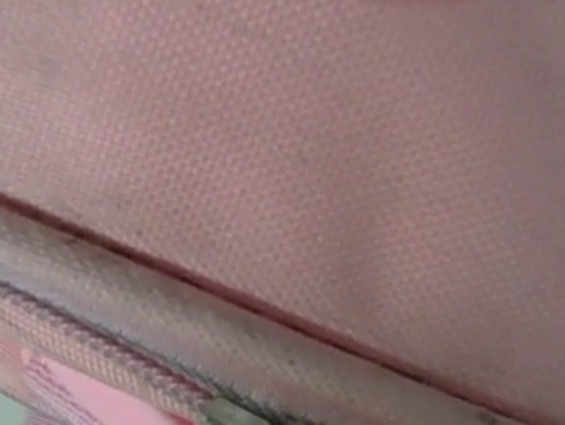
Tell me if the surface at (129,287) is beyond 5 cm from the camera. (Y/N)
Y

What is the depth value of the surface at (258,93)? Tell me briefly.
Relative to the camera, the surface at (258,93) sits at a depth of 6.9 cm.

So how far away from us is the surface at (393,124) in this picture? Tell me briefly.
From the lens, the surface at (393,124) is about 7.1 cm away.

Quick one: depth of the surface at (368,150)? Tell me briefly.
Relative to the camera, the surface at (368,150) sits at a depth of 7.1 cm.

Quick one: depth of the surface at (194,209)? Tell me briefly.
The surface at (194,209) has a depth from the camera of 7.0 cm.

